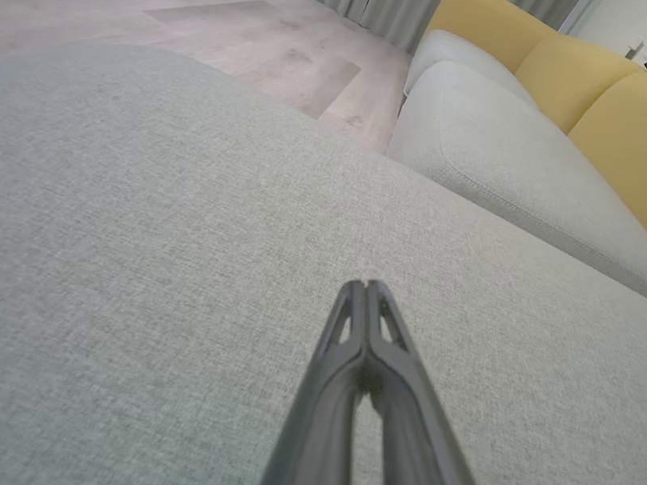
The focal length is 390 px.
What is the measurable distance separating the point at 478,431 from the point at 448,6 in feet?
9.868

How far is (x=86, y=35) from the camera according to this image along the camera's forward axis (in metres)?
1.145

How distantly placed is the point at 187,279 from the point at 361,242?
0.107 meters

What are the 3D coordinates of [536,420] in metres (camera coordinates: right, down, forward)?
(0.108, 0.091, 0.183)

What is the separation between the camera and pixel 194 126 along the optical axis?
11.05 inches

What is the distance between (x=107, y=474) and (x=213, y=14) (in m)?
1.995

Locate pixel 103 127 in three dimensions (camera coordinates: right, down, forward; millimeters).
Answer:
(-127, -66, 240)

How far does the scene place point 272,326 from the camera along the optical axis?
17.2cm

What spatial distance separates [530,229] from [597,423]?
1.453 feet

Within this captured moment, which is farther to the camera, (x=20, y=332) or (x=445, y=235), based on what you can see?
(x=445, y=235)

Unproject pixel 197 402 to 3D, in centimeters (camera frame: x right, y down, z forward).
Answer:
(-4.4, 5.6, 13.8)

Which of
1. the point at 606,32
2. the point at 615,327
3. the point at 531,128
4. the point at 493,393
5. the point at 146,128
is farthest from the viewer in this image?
the point at 606,32

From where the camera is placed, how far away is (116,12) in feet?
4.414

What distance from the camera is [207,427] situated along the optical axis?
5.26 inches

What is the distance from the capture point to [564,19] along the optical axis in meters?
2.926

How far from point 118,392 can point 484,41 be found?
292.6 cm

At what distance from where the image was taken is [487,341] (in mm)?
213

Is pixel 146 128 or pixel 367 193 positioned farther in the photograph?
pixel 367 193

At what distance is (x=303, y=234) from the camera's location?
0.743ft

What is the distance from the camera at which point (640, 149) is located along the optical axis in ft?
3.296

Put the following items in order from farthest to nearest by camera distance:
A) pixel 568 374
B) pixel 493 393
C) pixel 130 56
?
pixel 130 56, pixel 568 374, pixel 493 393

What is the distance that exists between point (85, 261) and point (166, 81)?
21.1cm

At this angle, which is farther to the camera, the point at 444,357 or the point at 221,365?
the point at 444,357
